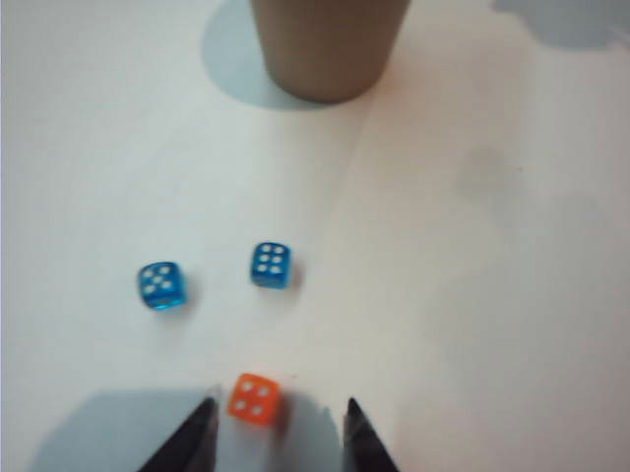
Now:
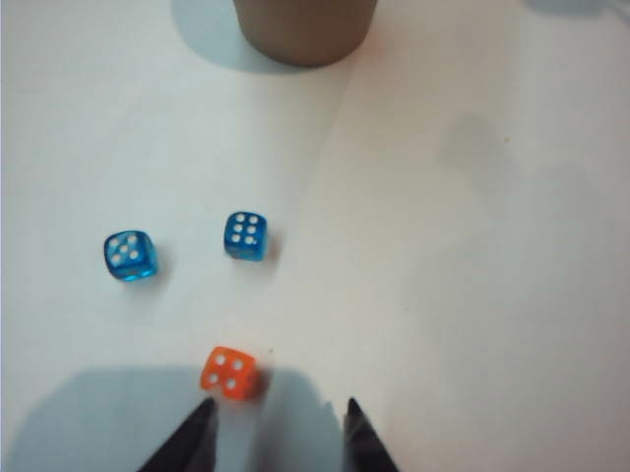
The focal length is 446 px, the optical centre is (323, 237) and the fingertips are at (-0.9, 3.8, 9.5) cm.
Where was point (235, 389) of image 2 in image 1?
[261, 415]
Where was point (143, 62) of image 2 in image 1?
[172, 101]
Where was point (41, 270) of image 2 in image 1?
[78, 301]
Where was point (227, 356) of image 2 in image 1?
[253, 382]
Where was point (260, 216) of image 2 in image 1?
[285, 247]
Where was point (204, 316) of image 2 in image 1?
[230, 343]
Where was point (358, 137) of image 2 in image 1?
[376, 170]
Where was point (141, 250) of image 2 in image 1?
[172, 280]
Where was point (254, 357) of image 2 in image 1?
[278, 383]
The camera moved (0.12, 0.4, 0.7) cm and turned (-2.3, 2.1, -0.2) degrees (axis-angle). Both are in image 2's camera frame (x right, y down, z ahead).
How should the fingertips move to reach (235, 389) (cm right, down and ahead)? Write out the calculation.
Match in image 1: (261, 415)
Lens distortion: small
Without the rotation = (261, 415) rotated by (2.3, -2.1, 0.2) degrees = (245, 395)
Disparity in x = 245 - 235 = 10 px
Pixels from centre = 245 - 323 = -78 px
Depth = (focal length * move right - pixels from centre * move ahead) / disparity = (446 * 0.12 - (-78) * 0.7) / 10 = (53.52 - (-54.6)) / 10 = 108.12 / 10 = 10.8 cm
Right of the camera = (x - centre x) * depth / focal length = (235 - 323) * 10.8 / 446 = -2.1 cm
Down from the camera = (y - centre y) * depth / focal length = (389 - 237) * 10.8 / 446 = 3.7 cm
From the fingertips = (right, down, depth) - fingertips = (-2.1, 3.7, 10.8) - (-0.9, 3.8, 9.5) = (-1.2, -0.1, 1.3) cm
Would the fingertips close on that exact spot? maybe
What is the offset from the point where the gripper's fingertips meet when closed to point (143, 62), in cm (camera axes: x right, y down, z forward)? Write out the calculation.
Match in image 1: (172, 101)
Lens distortion: small
Without the rotation = (172, 101) rotated by (2.3, -2.1, 0.2) degrees = (152, 79)
Disparity in y = 79 - 62 = 17 px
Pixels from centre = 79 - 237 = -158 px
Depth = (focal length * move down - pixels from centre * move ahead) / disparity = (446 * 0.4 - (-158) * 0.7) / 17 = (178.4 - (-110.6)) / 17 = 289 / 17 = 17.0 cm
Right of the camera = (x - centre x) * depth / focal length = (143 - 323) * 17.0 / 446 = -6.9 cm
Down from the camera = (y - centre y) * depth / focal length = (62 - 237) * 17.0 / 446 = -6.7 cm
From the fingertips = (right, down, depth) - fingertips = (-6.9, -6.7, 17.0) - (-0.9, 3.8, 9.5) = (-6.0, -10.5, 7.5) cm
Would the fingertips close on that exact spot? no
